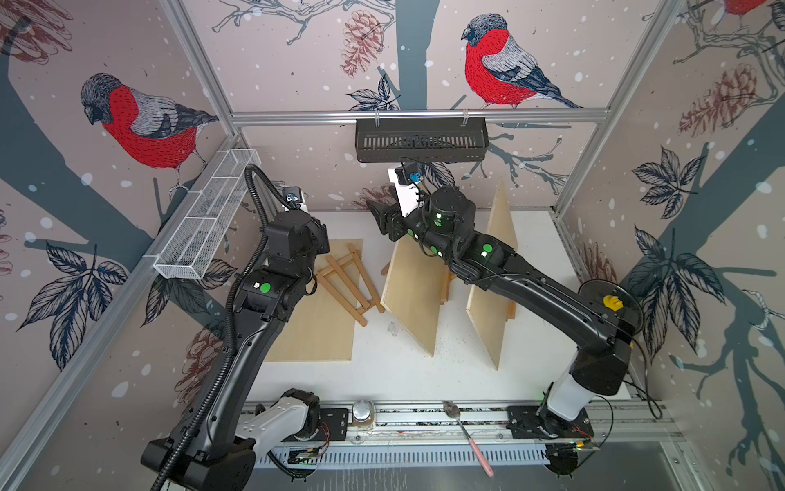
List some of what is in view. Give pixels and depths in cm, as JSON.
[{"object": "black hanging basket", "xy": [375, 142], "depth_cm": 94.9}]
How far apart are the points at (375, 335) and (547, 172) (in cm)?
87.3
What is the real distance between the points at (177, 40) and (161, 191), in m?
0.395
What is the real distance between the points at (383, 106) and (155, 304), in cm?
81.2
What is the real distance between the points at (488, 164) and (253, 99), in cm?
82.1
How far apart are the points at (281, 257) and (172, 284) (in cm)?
47.0
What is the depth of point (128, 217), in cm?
62.3
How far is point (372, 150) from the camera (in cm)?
93.8
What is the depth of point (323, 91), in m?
0.908
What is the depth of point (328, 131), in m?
1.008
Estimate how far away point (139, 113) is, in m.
0.653
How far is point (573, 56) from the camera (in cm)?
83.7
